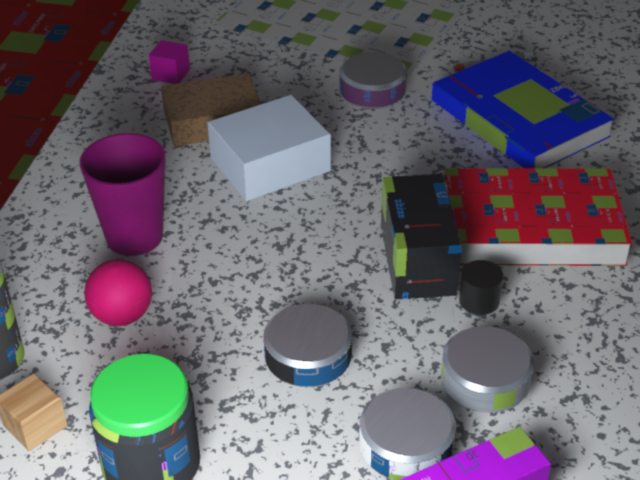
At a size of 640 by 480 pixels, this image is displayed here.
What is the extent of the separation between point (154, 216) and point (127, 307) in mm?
129

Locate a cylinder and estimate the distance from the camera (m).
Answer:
(481,287), 1.125 m

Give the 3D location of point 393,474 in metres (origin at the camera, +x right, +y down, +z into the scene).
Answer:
(0.064, 0.204, 0.988)

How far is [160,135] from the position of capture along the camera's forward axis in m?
1.382

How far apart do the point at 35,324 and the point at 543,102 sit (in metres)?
0.658

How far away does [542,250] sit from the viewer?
3.907 feet

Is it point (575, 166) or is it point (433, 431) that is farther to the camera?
point (575, 166)

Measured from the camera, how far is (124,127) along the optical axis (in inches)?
54.91

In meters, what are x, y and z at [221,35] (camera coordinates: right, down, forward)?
(-0.135, -0.280, 1.553)

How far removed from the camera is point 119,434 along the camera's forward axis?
3.032ft

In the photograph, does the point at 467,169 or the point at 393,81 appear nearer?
the point at 467,169

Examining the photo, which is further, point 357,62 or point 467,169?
point 357,62

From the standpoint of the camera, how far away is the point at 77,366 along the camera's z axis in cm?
110.1

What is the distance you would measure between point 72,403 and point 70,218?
0.272 m

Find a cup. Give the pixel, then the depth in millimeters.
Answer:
[130,202], 1158 millimeters

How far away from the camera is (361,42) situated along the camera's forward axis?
5.042 ft

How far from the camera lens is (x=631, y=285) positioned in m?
1.180

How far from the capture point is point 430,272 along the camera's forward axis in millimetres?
1144

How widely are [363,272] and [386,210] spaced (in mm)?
70
